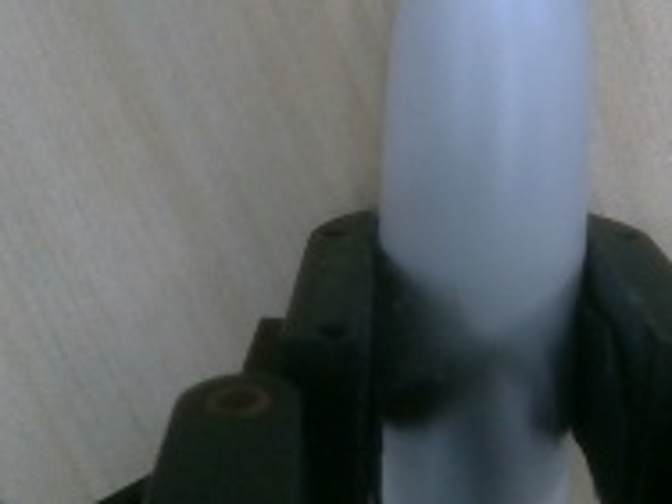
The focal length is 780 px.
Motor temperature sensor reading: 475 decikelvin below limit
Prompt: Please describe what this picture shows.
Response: A smooth, pale, elongated object is positioned between the dark jaws of a gripper, above a light surface with a wood-like grain.

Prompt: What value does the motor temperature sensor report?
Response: The sensor reports 475 decikelvin below the limit.

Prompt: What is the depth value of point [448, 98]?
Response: 74 millimetres.

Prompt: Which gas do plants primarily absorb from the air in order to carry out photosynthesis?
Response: Plants primarily absorb carbon dioxide for photosynthesis.

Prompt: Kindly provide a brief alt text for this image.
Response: Pale cylindrical object between dark gripper jaws

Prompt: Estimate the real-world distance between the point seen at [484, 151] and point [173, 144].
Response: About 49 millimetres apart.

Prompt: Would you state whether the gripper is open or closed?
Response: Closed around an object

